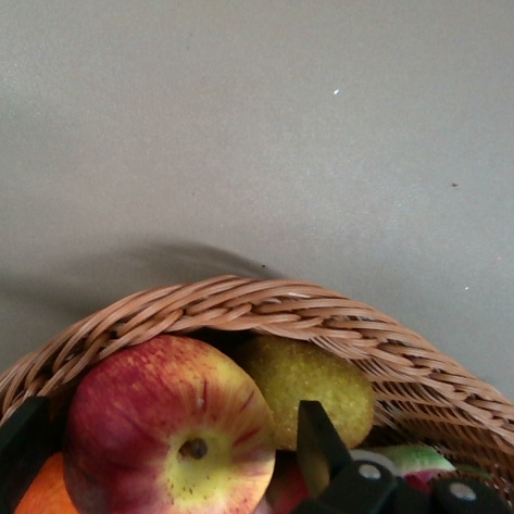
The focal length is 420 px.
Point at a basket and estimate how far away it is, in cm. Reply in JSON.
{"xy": [430, 402], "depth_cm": 19.8}
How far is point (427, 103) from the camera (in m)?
0.21
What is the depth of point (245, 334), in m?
0.20
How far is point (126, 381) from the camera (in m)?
0.13
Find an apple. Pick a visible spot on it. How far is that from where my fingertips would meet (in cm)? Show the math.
Where the fingertips would meet: pixel (174, 424), depth: about 16.4 cm
Apple: pixel (170, 440), depth: about 12.5 cm
Forward = object depth - fingertip depth = 12.5 - 16.4 = -3.9 cm
Right of the fingertips: about 0.1 cm
Down from the fingertips: about -1.0 cm
Total distance = sqrt(forward^2 + right^2 + down^2) = sqrt((-3.9)^2 + 0.1^2 + (-1.0)^2) = 4.0 cm
